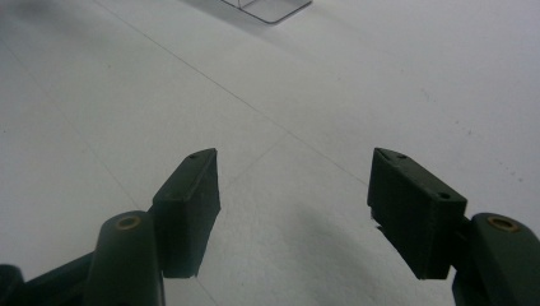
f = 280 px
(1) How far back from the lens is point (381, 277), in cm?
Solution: roughly 12.5 cm
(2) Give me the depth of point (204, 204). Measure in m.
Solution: roughly 0.079 m
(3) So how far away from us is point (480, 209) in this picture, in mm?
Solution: roughly 140 mm
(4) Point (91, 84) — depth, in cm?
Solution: roughly 21.4 cm
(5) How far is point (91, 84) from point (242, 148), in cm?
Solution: roughly 13.9 cm
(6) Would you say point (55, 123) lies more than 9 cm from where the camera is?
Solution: yes
